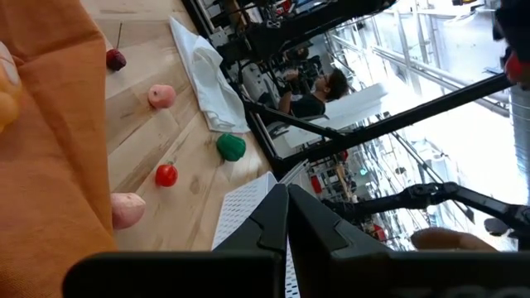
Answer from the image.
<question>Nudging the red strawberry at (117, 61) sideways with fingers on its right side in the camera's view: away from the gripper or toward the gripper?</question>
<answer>away from the gripper</answer>
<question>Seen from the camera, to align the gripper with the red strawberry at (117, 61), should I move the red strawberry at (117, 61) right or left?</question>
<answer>right</answer>
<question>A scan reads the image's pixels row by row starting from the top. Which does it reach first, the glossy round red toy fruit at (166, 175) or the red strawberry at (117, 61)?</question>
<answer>the red strawberry</answer>
